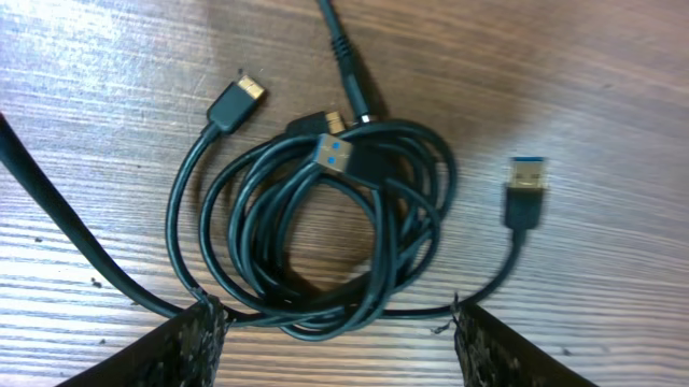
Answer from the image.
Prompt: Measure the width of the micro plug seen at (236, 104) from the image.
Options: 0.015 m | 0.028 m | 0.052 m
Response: 0.015 m

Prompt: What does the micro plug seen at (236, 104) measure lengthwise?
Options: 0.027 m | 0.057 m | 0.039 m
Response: 0.027 m

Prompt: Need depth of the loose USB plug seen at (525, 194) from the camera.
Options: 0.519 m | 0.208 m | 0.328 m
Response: 0.208 m

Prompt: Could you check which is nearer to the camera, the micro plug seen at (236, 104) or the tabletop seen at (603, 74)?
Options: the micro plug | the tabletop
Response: the micro plug

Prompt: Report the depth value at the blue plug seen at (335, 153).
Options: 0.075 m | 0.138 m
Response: 0.138 m

